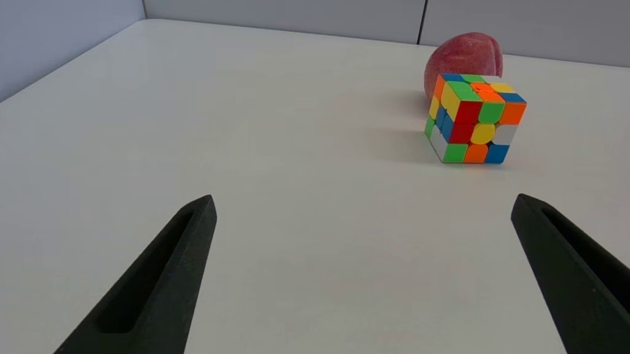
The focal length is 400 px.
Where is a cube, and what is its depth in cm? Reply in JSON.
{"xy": [478, 107], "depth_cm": 30.3}
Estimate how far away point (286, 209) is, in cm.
27.0
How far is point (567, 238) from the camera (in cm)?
10.0
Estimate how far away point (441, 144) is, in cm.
33.4
